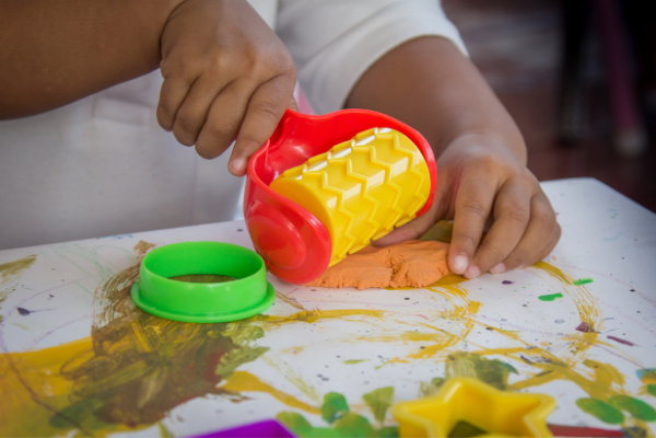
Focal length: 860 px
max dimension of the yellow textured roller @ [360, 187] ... 63 mm.
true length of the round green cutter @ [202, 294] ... 53 mm.
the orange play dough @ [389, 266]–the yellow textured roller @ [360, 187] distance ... 49 mm.
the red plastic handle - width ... 72 mm.
